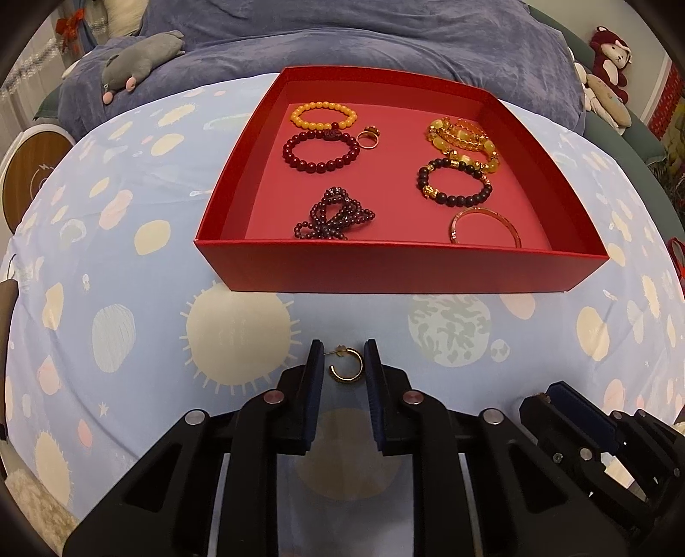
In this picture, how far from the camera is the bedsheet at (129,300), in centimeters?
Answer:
13.3 centimeters
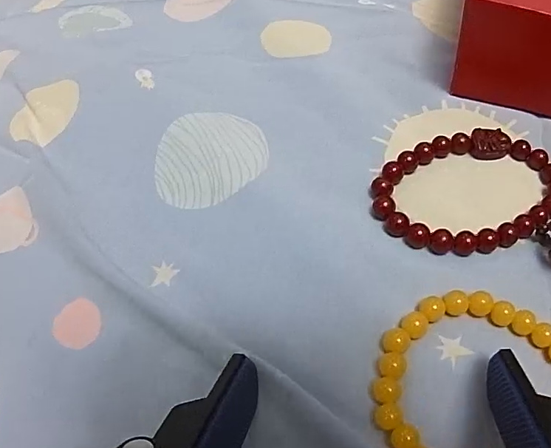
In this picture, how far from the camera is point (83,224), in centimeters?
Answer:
16.3 centimeters
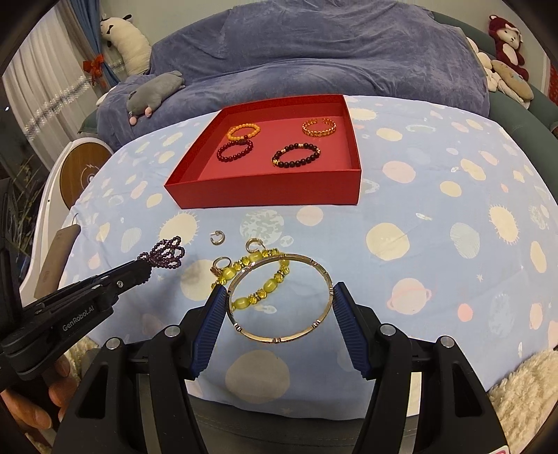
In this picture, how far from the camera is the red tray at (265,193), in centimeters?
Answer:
23.9 centimeters
